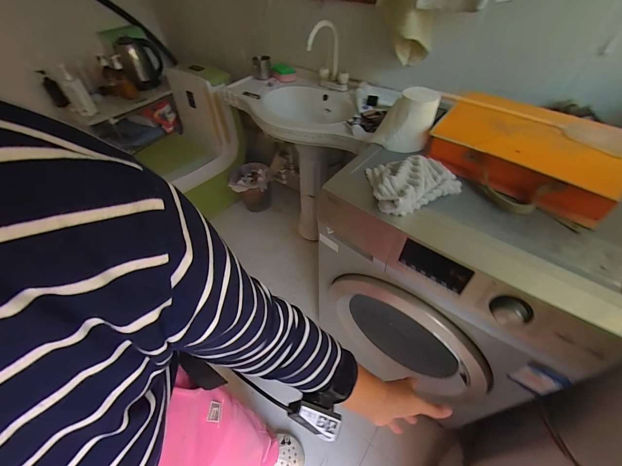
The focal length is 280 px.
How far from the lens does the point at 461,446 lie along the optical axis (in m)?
0.986

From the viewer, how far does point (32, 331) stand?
0.129m

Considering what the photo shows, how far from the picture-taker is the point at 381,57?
1052 millimetres

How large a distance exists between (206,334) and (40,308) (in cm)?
10.0

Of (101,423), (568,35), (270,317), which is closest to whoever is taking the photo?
(101,423)

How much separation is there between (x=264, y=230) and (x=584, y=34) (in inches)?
59.16

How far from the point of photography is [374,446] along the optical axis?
3.388 feet

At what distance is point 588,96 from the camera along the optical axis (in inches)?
32.51

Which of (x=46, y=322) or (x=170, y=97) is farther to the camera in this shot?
(x=170, y=97)

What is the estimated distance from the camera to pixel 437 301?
602 millimetres

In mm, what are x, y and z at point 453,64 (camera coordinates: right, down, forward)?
(515, -608, 1016)

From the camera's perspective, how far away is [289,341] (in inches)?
12.92

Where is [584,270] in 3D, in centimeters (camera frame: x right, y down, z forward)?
(48.5, 6.7, 50.0)

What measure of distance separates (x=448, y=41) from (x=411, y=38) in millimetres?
118

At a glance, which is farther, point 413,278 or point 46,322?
point 413,278

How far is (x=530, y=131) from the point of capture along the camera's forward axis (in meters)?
0.662

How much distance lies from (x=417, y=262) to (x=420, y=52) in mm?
829

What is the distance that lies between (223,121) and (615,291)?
156.9 centimetres

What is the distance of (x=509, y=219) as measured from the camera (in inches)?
23.16

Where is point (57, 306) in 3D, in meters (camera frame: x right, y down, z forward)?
(-0.119, 0.034, 0.132)

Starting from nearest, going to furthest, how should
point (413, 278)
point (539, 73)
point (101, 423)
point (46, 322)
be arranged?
point (46, 322), point (101, 423), point (413, 278), point (539, 73)

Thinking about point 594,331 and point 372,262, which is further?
point 372,262

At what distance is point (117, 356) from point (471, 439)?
1.226m
